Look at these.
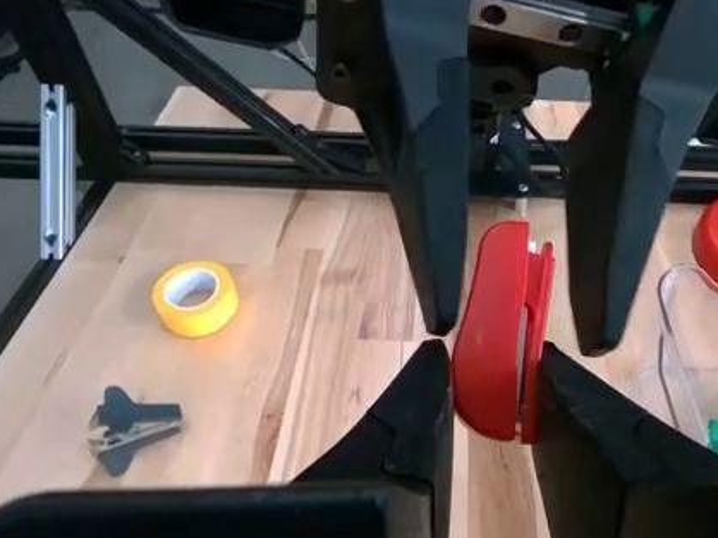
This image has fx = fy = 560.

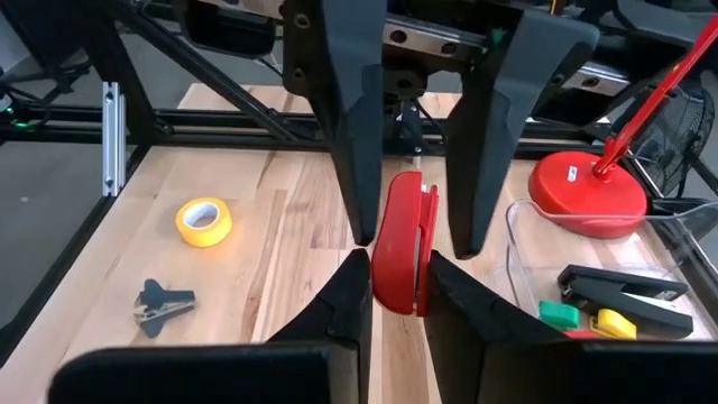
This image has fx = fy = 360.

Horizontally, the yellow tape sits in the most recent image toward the left.
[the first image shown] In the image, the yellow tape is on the left.
